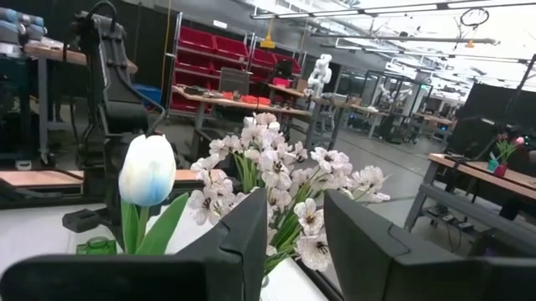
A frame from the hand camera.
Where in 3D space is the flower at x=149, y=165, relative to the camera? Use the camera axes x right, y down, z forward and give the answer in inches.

(-2.9, 0.3, 6.5)

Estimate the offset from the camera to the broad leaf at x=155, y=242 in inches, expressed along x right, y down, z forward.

(-2.7, 2.1, 6.3)

